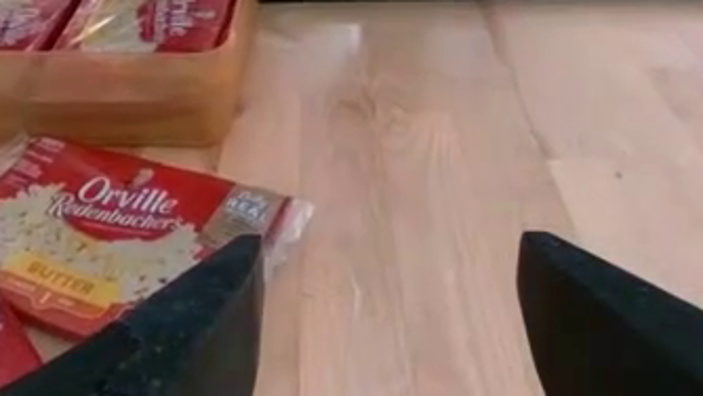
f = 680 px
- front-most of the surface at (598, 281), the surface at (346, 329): surface at (598, 281)
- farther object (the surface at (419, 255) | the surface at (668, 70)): surface at (668, 70)
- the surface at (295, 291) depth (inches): 12.5
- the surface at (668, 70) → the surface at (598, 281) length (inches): 16.9
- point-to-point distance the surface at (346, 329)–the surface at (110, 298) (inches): 4.1
